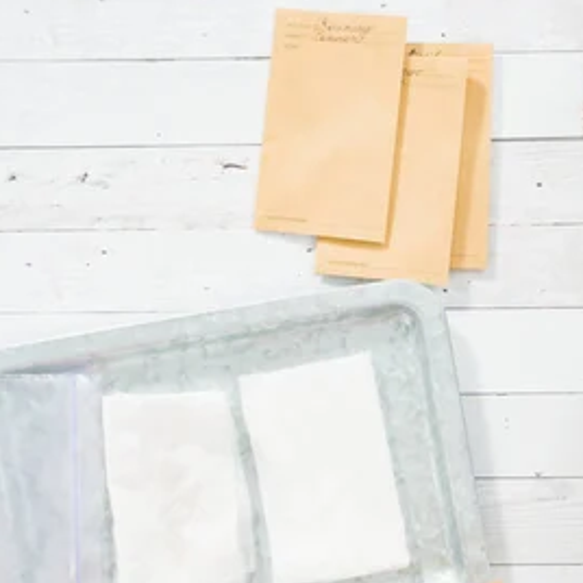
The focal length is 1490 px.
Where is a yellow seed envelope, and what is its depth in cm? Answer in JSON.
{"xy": [331, 125], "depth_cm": 96.9}
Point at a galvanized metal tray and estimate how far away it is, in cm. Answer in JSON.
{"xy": [190, 357], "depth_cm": 96.5}
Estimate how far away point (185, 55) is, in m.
0.979
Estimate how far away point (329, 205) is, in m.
0.970
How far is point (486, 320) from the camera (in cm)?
97.6
